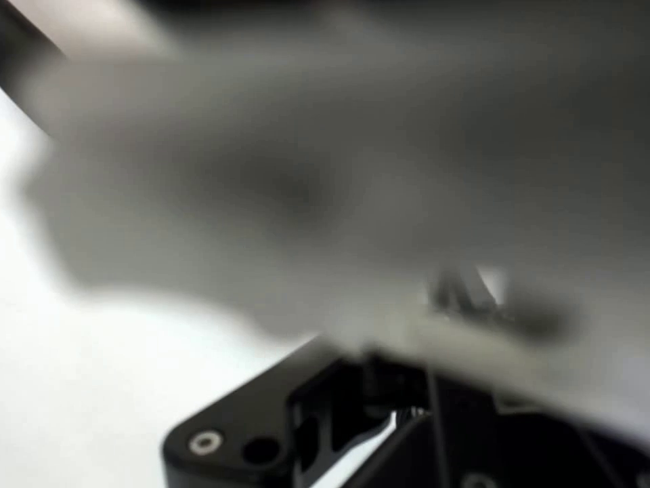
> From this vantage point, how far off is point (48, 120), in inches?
around 8.7 inches
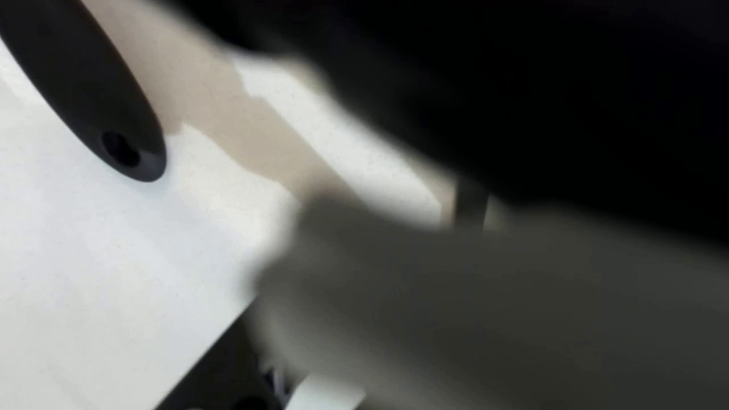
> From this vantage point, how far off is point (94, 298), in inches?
around 7.2 inches
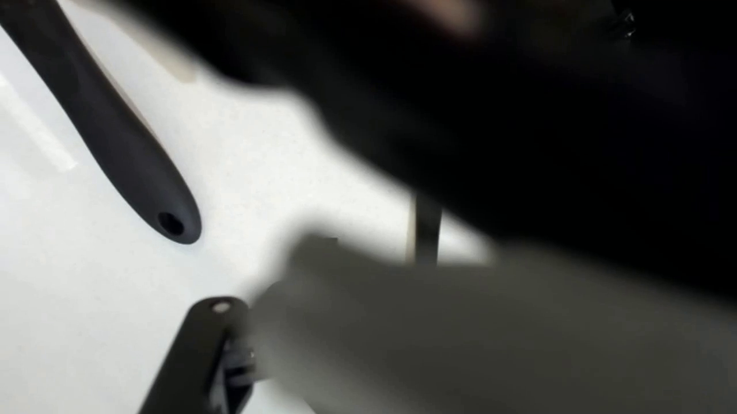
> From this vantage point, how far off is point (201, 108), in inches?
around 8.1 inches
